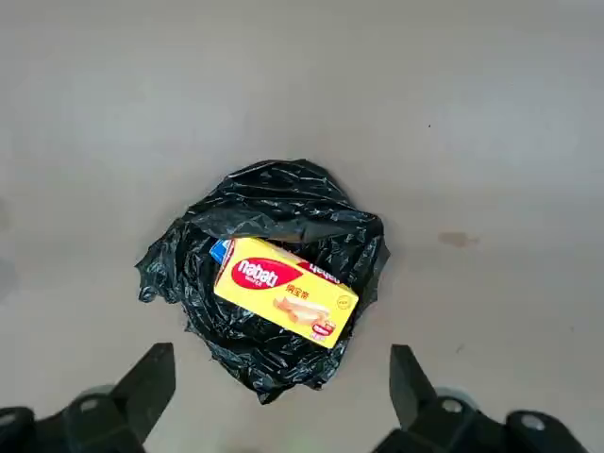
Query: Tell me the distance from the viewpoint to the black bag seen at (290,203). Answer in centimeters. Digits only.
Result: 56.8
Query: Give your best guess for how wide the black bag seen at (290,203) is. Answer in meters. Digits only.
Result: 0.326
